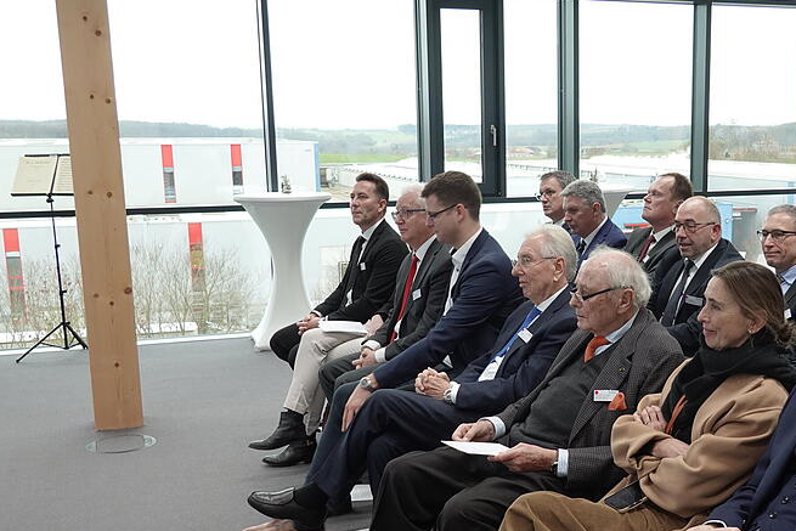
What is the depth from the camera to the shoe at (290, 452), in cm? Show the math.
Edge pixels: (263, 463), (316, 443)
True size across the view ≈ 27.4 cm
Size in the image = sqrt((316 - 263)^2 + (463 - 443)^2) = 57 px
Focal length ≈ 1080 px
Distance from the camera = focal length * true size / size in the image = 1080 * 27.4 / 57 = 519.2 cm
